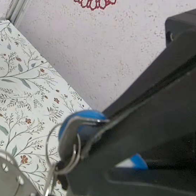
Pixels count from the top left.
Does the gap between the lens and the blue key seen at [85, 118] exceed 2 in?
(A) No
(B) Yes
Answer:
B
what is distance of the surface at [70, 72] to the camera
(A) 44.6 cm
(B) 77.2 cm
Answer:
B
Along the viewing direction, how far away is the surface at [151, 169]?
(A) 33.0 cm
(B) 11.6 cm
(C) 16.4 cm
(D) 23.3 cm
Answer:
B
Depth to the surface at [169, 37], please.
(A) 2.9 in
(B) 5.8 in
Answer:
B
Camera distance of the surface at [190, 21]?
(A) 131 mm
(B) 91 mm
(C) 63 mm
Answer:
A
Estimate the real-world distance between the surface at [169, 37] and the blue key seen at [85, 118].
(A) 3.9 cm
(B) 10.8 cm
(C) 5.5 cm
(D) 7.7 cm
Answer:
D
